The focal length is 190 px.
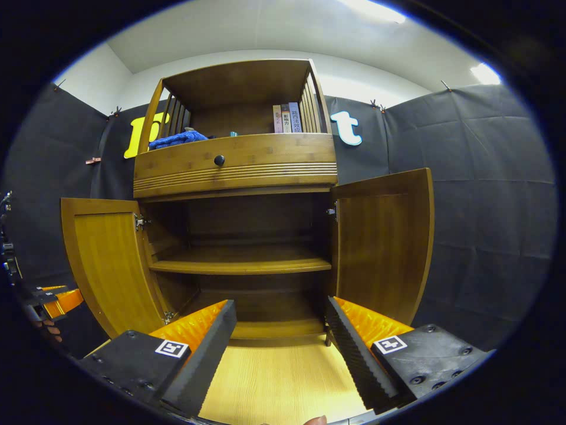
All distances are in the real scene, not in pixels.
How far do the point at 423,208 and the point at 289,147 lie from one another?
339mm

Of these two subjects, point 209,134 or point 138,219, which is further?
point 209,134

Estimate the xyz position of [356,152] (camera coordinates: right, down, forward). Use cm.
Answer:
(45.4, -41.9, 104.6)

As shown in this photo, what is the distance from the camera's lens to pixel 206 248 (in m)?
0.709

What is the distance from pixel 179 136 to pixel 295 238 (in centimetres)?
66.3

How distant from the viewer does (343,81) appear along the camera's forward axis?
1078mm

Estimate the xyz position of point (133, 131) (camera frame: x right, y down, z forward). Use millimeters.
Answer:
(-852, -542, 728)

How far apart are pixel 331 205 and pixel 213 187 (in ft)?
0.962

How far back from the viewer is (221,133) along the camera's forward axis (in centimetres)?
78.5

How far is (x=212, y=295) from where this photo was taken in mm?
773

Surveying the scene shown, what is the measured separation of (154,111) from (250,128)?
46.2 centimetres

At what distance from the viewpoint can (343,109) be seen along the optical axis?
1051 mm

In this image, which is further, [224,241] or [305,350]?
[224,241]

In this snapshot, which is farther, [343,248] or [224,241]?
[224,241]

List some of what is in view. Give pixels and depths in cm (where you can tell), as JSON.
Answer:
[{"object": "bare inner shelf", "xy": [240, 265], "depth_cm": 49.0}, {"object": "light wood floor", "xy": [276, 378]}, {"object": "wooden shoe cabinet", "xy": [234, 162], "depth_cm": 42.3}, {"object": "blue cloth", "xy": [175, 139], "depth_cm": 44.7}]

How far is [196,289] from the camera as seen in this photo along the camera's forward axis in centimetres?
75.2

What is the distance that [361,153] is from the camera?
1051 millimetres

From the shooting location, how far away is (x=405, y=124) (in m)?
0.924
